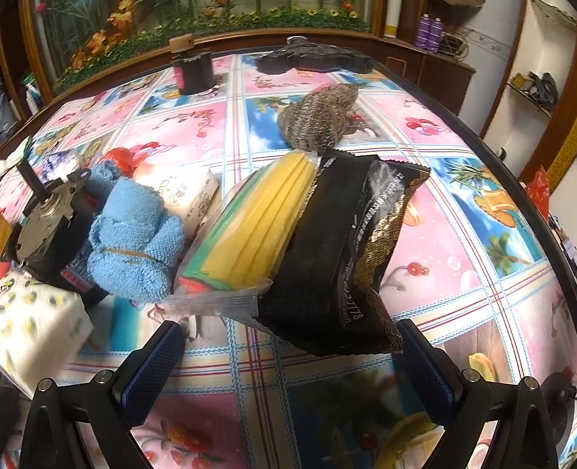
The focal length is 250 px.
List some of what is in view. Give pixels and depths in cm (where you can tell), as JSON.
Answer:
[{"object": "hard motor", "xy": [48, 224]}, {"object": "yellow sponges", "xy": [260, 224], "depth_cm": 10.4}, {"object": "black pouch", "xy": [346, 252], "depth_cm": 9.5}, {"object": "blue towel", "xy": [134, 245], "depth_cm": 10.0}]

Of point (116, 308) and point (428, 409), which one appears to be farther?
point (116, 308)

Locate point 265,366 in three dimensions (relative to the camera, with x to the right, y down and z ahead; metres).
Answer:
(-0.010, 0.059, 0.101)

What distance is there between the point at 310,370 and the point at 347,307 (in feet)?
0.120

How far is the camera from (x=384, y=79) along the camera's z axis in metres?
0.338

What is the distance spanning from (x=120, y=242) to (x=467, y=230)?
213 mm

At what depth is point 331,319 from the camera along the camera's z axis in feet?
0.272

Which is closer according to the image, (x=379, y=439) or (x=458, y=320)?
(x=379, y=439)

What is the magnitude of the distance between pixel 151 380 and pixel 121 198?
8.0cm

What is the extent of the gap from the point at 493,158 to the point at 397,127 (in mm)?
123

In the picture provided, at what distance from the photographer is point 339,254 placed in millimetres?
92

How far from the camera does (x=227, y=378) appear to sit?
0.320 feet

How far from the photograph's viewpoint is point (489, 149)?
0.698ft

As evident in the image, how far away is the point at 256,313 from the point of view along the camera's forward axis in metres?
0.087

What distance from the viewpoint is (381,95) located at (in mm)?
286

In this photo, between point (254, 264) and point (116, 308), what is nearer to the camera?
point (254, 264)

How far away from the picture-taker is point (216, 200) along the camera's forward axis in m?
0.164

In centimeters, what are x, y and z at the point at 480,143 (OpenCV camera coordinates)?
(22.9, -11.5, 22.2)
